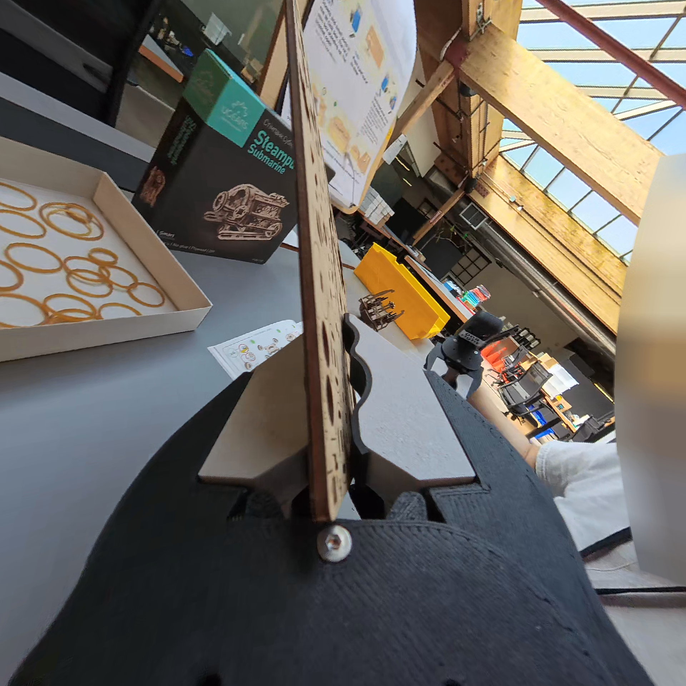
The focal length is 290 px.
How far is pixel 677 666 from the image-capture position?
0.719ft

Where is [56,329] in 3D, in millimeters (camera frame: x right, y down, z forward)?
(-152, -7, 153)

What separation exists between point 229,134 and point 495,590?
1.065ft

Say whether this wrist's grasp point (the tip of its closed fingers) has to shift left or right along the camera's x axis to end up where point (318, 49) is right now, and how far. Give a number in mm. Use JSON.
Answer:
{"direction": "left", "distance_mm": 33}

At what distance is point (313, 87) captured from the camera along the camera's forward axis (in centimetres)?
40.9

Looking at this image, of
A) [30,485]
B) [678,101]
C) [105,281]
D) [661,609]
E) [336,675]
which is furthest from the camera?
[678,101]

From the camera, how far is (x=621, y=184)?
11.050 feet

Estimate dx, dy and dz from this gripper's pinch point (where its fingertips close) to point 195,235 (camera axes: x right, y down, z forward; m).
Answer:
(-0.162, -0.105, 0.166)

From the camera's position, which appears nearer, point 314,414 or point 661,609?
point 314,414

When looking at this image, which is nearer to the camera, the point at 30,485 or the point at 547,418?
the point at 30,485

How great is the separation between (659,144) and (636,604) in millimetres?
6633

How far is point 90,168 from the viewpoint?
255 mm

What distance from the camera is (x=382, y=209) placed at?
3.615 metres

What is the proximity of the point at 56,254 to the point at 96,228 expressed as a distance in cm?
5.9

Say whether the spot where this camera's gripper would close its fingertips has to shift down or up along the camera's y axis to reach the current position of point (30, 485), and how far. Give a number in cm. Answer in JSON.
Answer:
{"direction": "down", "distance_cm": 7.8}

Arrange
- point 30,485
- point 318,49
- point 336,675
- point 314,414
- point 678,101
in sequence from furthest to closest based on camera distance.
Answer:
point 678,101 → point 318,49 → point 30,485 → point 314,414 → point 336,675

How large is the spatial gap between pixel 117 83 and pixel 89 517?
1418 millimetres

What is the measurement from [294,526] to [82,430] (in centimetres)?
16.7

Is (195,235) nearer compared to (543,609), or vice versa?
(543,609)

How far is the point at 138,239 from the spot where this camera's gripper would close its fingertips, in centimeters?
23.1

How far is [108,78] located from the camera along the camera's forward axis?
3.141 ft

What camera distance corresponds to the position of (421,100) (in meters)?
4.216

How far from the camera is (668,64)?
384.3cm

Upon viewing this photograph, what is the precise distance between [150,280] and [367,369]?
0.253 m

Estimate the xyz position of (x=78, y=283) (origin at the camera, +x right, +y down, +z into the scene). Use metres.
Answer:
(-0.193, -0.044, 0.210)

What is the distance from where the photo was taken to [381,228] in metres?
3.954

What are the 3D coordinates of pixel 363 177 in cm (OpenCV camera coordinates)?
(4.4, -35.4, 61.4)
